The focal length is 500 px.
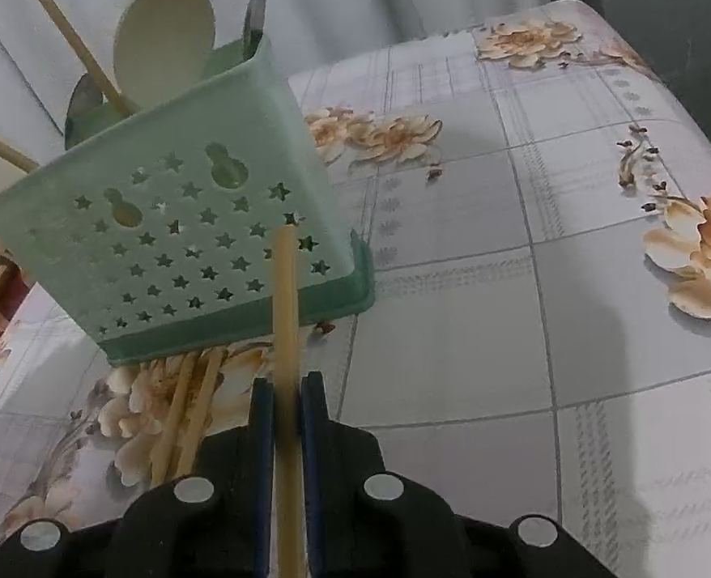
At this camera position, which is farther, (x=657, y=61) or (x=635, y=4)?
(x=657, y=61)

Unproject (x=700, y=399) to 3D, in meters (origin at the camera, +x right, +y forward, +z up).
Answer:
(0.142, 0.163, -0.045)

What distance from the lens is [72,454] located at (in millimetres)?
262

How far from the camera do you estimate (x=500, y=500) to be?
17.5cm

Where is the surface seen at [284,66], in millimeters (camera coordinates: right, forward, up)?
(-150, 1042, 504)

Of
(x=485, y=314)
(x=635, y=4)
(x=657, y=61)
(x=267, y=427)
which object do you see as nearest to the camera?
(x=267, y=427)

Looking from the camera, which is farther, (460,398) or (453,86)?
(453,86)

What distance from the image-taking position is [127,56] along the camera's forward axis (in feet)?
0.532

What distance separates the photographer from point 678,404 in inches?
6.59

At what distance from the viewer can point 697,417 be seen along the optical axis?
6.27 inches

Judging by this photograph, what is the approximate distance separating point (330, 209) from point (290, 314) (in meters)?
0.113

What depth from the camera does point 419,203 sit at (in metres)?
0.320

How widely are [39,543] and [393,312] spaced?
0.218m

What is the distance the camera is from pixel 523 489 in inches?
6.86

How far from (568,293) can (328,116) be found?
1.049 feet

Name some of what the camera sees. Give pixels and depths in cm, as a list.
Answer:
- bed (653, 401): 17.3 cm

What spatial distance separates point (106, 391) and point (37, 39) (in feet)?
3.929

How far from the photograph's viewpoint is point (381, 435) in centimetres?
21.5
